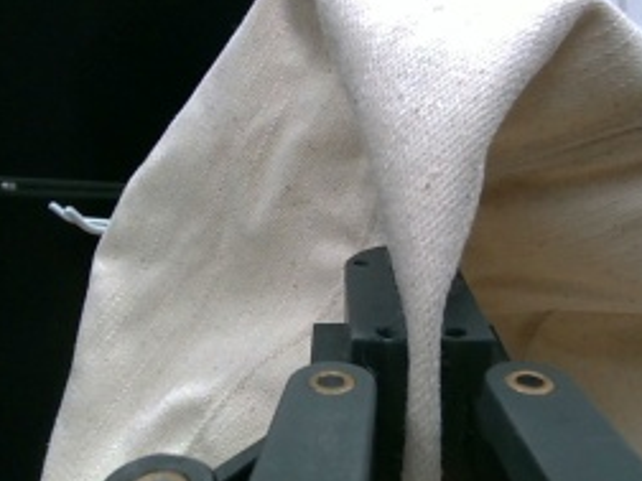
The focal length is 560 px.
Input: Is the gap between the camera and the spot at pixel (541, 377) smaller than 4.3 inches?
Output: yes
Input: Depth check: is the spot at pixel (569, 418) in front of the spot at pixel (464, 133) from the camera's point of view?
Output: yes
Input: Determine whether the spot at pixel (110, 103) is positioned farther from the camera than the spot at pixel (388, 337).
Output: yes
Input: what is distance of the spot at pixel (115, 59) to the camera
Roughly is fine.
Output: approximately 51 inches
Input: How far back from the lens is the spot at pixel (19, 243)? Roughly is fine.
Output: approximately 48 inches
